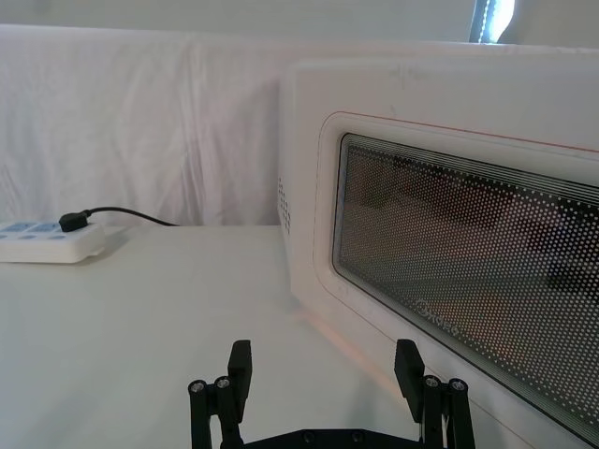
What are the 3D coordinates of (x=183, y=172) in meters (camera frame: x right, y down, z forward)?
(-0.209, -0.092, 0.652)

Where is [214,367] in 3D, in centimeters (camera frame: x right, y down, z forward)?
(-7.5, 12.2, 31.5)

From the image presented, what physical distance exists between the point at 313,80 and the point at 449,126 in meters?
0.14

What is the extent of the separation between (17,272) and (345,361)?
0.42m

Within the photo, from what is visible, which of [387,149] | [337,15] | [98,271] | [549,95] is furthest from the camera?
[337,15]

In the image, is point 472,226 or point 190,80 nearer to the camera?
point 472,226

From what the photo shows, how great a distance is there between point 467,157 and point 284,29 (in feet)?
2.42

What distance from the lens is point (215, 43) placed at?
0.59 m

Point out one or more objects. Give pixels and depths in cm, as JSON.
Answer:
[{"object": "white power strip", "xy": [47, 241], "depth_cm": 47.1}]

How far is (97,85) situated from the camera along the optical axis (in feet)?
1.94

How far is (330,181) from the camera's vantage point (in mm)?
319

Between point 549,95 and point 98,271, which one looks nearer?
point 549,95

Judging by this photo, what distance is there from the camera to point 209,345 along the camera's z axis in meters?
0.34

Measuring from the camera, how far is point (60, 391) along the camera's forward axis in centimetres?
28.6

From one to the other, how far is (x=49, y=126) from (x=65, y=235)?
0.24m

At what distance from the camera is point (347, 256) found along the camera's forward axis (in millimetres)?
319

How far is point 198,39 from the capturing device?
1.926 ft

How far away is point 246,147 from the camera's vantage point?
64.8 centimetres
